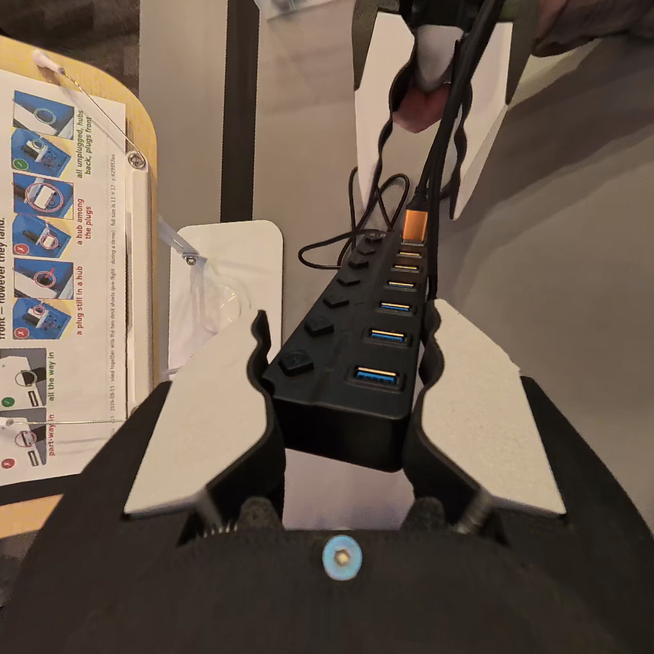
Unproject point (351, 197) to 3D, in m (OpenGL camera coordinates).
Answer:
(0.030, 0.153, -0.384)

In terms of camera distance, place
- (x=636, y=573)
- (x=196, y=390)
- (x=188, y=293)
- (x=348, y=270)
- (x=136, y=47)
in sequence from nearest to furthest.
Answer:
1. (x=636, y=573)
2. (x=196, y=390)
3. (x=348, y=270)
4. (x=188, y=293)
5. (x=136, y=47)

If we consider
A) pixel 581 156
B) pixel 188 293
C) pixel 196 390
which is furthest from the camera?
pixel 188 293

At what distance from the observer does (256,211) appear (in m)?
0.424

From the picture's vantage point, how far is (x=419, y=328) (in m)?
0.115

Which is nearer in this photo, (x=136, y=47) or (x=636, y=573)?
(x=636, y=573)

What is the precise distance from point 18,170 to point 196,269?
21.3 centimetres

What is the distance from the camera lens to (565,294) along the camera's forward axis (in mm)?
314

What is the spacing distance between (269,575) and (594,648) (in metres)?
0.043

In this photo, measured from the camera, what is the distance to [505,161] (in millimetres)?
335

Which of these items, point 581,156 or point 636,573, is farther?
point 581,156

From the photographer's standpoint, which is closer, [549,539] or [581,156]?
[549,539]

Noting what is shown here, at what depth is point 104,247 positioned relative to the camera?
0.252 m

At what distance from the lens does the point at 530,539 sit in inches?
2.05

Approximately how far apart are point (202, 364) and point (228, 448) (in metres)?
0.033

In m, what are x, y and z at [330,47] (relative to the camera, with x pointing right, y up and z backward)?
(0.006, 0.338, -0.398)

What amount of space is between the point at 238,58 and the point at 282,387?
0.516 meters

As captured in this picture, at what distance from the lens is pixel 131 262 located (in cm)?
25.7

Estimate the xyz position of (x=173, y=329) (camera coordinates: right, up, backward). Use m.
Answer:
(-0.209, -0.004, -0.455)

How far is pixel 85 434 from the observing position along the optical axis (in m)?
0.245

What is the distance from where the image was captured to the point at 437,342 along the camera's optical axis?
3.91 inches

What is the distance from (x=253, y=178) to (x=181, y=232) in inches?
4.87

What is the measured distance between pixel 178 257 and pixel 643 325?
1.769 ft
